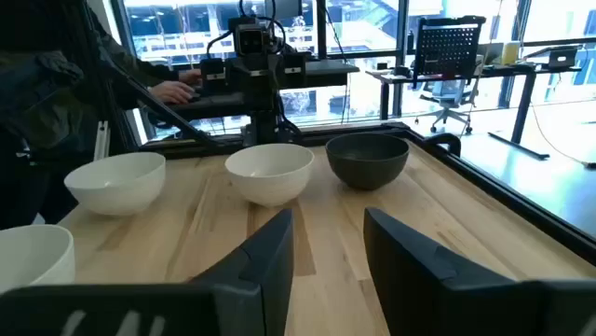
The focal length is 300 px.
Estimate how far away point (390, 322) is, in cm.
8.3
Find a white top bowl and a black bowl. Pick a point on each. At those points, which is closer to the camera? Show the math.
White top bowl: pixel (35, 245), depth ≈ 35.1 cm
Black bowl: pixel (365, 172), depth ≈ 50.4 cm
Comparison: 35.1 < 50.4
Closer to the camera: white top bowl
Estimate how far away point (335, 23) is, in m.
3.378
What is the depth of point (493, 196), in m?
0.509
